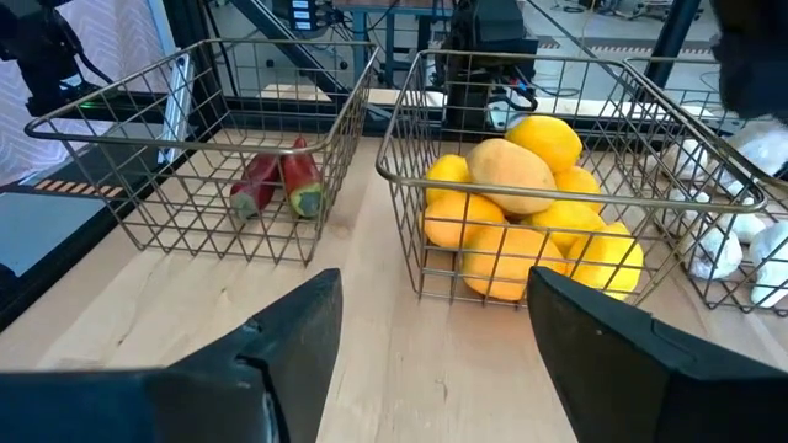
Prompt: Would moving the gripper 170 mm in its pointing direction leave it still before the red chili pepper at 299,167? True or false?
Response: True.

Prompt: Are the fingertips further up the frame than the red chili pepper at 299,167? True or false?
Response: False.

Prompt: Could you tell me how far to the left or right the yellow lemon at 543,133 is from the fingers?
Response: Right: 123 mm.

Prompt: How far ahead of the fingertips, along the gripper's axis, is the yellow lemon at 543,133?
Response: 267 mm.

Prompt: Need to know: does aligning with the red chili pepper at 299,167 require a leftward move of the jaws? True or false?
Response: True.

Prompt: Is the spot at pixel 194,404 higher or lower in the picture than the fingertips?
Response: Lower.

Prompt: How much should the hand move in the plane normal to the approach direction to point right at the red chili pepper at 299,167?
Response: Left: 106 mm; down: 37 mm.

